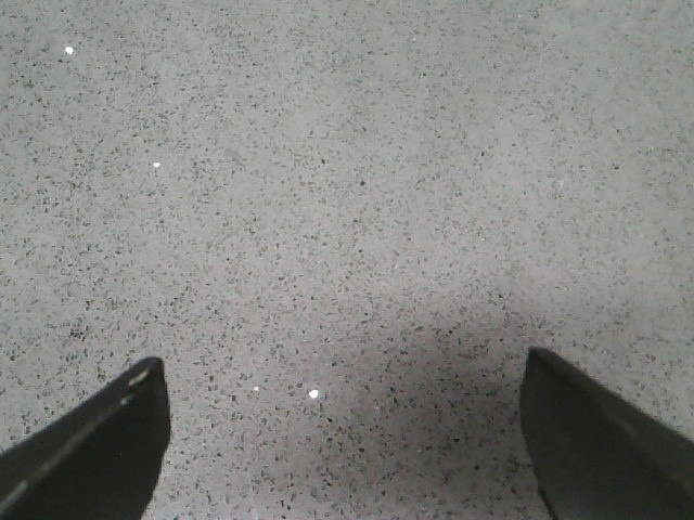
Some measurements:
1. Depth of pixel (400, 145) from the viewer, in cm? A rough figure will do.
32 cm
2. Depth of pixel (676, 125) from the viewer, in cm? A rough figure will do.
33 cm
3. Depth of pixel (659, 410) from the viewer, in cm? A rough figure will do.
26 cm
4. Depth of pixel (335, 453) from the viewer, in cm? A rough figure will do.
25 cm
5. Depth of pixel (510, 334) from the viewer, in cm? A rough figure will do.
28 cm
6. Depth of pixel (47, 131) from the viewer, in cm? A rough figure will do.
32 cm
